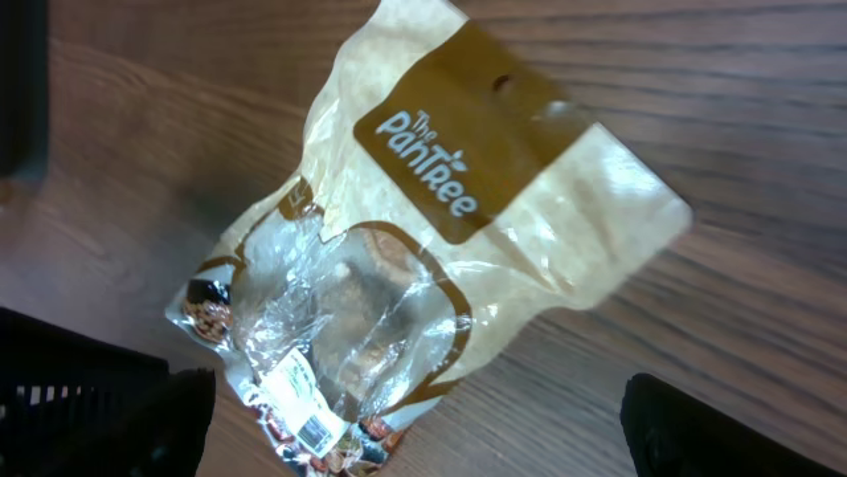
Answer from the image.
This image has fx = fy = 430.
[request] Along the approach vector, what's the offset from the TCP to the packet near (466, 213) in inches? A rough figure will do. Format: JSON
[reply] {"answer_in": 3}
[request] how should u move the fingers to reach the white barcode label near (319, 428) (side, height, depth)
Report lengths in inches. A rough figure will do. Format: JSON Positive means right and up and forward.
[reply] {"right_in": -2, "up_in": -4, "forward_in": 3}
[request] With respect to the gripper, is the packet located on the left or on the right? Format: JSON
[reply] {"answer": "right"}
